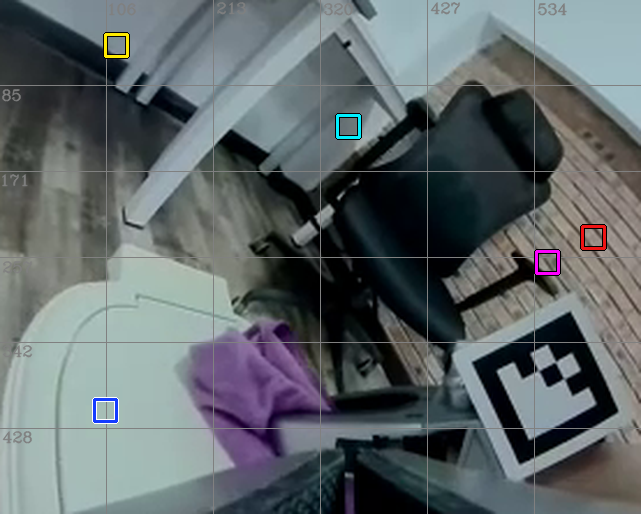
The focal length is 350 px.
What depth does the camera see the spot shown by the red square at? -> 112.1 cm
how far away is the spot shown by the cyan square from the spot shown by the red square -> 122.6 cm
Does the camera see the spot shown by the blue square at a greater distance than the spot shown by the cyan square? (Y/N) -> N
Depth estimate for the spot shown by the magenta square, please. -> 120.1 cm
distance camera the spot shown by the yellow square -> 107.8 cm
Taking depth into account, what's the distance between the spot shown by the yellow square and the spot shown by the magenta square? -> 179.6 cm
